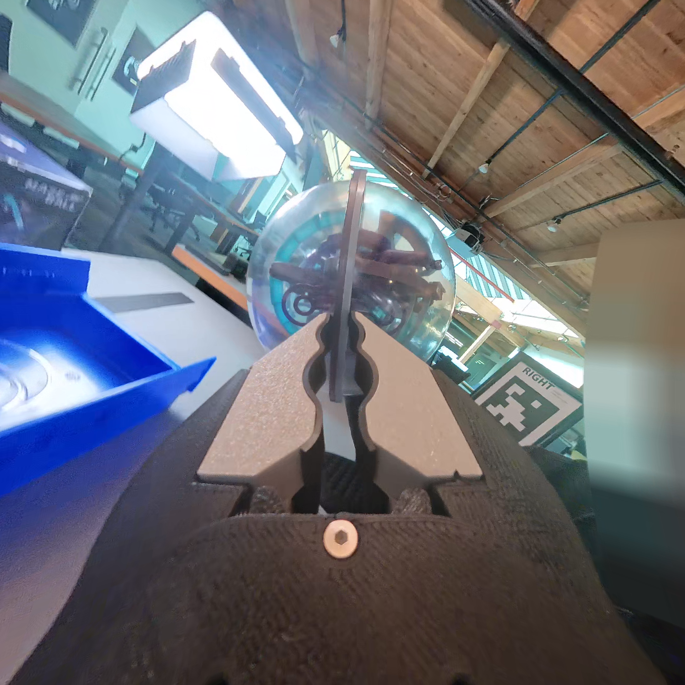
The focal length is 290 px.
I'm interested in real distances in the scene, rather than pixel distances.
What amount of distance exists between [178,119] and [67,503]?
72.1cm

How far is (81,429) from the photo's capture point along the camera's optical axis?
232 millimetres

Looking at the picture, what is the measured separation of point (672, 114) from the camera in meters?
1.903

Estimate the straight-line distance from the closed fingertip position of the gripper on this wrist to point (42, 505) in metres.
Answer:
0.285

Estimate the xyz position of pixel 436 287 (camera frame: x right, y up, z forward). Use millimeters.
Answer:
(53, 31, 162)

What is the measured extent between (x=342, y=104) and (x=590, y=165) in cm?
400.5

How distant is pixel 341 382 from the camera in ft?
0.467

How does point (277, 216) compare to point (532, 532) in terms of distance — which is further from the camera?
point (277, 216)

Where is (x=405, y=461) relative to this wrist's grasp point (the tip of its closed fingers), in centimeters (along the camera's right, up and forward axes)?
(1.5, -4.2, -8.6)

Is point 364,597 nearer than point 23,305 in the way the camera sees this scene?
Yes

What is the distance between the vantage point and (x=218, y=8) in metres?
4.435

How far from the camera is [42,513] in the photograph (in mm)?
223

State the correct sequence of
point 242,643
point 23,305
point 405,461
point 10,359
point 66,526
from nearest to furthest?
1. point 242,643
2. point 405,461
3. point 66,526
4. point 10,359
5. point 23,305

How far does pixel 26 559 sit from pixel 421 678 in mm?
298

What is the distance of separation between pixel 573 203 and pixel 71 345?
4872mm

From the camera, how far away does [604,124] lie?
6.805 ft

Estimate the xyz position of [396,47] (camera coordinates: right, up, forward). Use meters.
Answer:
(0.632, 3.442, 3.359)

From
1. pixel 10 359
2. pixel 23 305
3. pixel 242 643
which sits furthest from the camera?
pixel 23 305

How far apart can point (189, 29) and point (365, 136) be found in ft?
18.175

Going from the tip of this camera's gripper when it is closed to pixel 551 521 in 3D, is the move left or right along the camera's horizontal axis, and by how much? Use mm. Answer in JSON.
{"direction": "right", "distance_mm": 41}

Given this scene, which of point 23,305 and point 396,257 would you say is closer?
point 396,257

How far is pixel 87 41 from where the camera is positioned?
3.517 m

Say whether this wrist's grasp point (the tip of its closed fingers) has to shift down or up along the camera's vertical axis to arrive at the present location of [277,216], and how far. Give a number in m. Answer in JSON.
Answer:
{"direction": "up", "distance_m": 0.056}

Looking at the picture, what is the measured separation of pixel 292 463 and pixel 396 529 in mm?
27

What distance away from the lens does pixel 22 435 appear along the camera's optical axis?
175 mm

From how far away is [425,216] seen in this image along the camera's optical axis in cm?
16.0

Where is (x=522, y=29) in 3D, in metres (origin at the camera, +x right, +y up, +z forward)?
(1.201, 2.096, 1.921)
